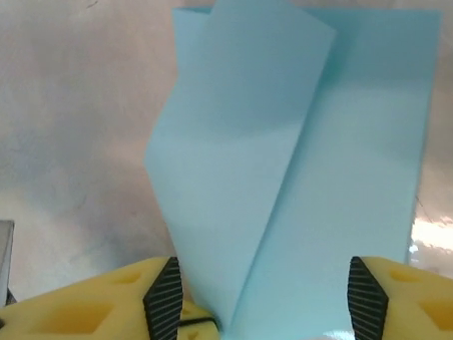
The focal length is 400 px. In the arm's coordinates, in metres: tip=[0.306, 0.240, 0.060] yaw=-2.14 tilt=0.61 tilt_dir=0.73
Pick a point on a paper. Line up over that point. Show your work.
Paper: pixel (293, 146)
Where the gripper would land: (347, 193)
Error right in the image ≈ -0.021 m
Error up in the image ≈ 0.013 m
Image right, in the arm's axes = (cos(yaw), sin(yaw)) = (cos(-2.14), sin(-2.14)) = (-0.539, -0.842)
Image up, in the arm's axes = (-sin(yaw), cos(yaw)) = (0.842, -0.539)
Move = error right × image right + error up × image up = -0.021 × (-0.539, -0.842) + 0.013 × (0.842, -0.539) = (0.022, 0.011) m
New position = tip + move = (0.306, 0.240) + (0.022, 0.011) = (0.328, 0.251) m
Distance to move = √(0.022² + 0.011²) = 0.025 m
Lined up already (within 0.02 m)? 0.025 ≥ 0.02, so no
